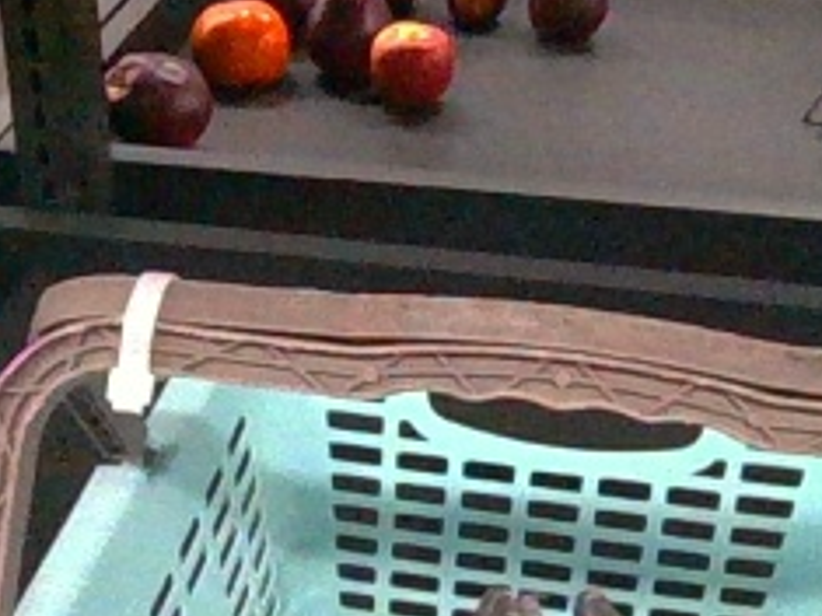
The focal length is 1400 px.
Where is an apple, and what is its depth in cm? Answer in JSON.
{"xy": [411, 57], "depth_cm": 119.3}
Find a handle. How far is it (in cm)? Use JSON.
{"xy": [778, 397], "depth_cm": 32.4}
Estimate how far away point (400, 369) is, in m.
0.333
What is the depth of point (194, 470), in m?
0.492
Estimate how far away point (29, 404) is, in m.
0.347
